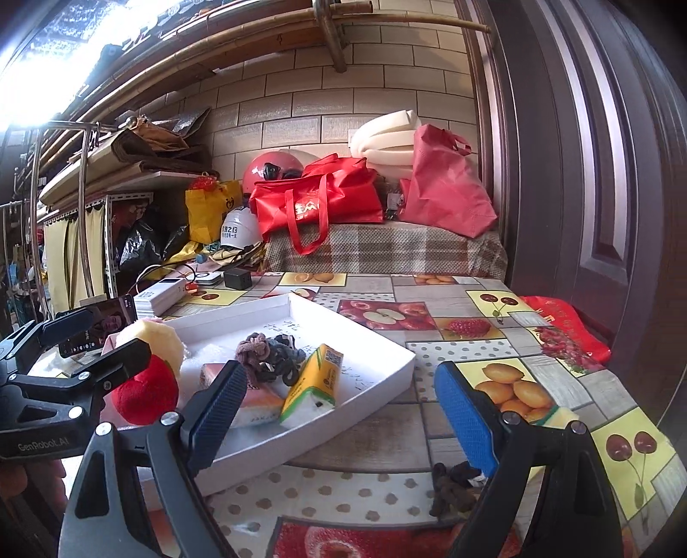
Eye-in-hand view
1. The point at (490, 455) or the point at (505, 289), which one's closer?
The point at (490, 455)
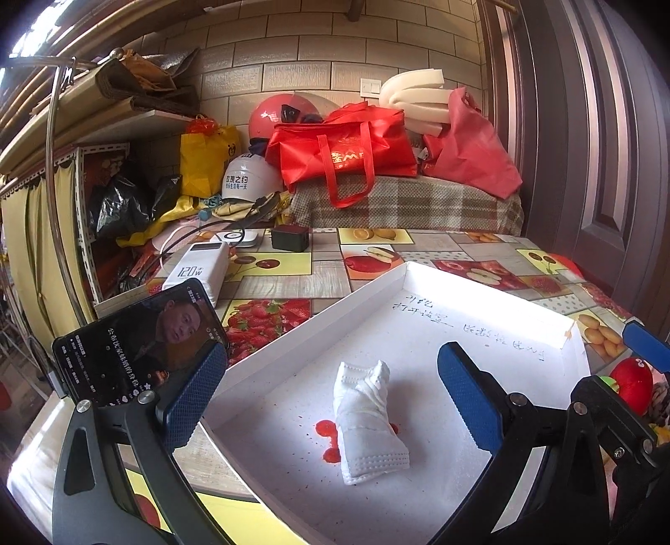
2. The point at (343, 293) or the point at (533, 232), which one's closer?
The point at (343, 293)
